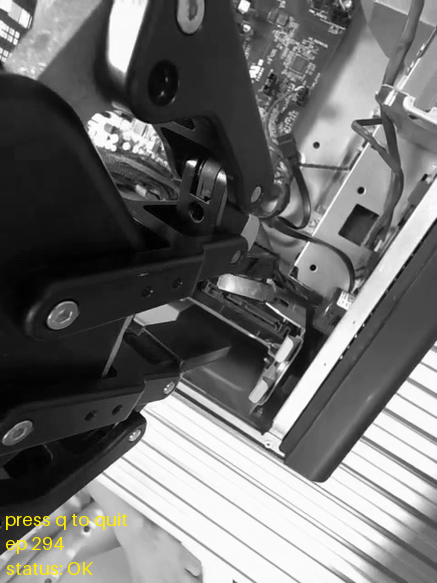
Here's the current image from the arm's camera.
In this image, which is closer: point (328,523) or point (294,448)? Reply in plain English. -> Of point (328,523) and point (294,448), the one in front from the camera's view is point (294,448).
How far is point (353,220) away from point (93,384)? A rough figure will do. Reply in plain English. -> As the crow flies, point (353,220) to point (93,384) is 22 cm.
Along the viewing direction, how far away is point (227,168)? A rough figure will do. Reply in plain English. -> The camera is separated from point (227,168) by 10 cm.
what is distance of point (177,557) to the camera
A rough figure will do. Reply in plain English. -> Point (177,557) lies at roughly 56 cm from the camera.
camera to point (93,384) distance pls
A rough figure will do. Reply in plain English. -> From the lens, point (93,384) is about 9 cm away.
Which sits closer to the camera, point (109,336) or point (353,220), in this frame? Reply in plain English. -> Looking at point (109,336) and point (353,220), what sits nearer the lens is point (109,336).
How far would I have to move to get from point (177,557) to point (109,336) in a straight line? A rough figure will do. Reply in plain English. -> Point (109,336) lies at a distance from point (177,557) of about 62 cm.
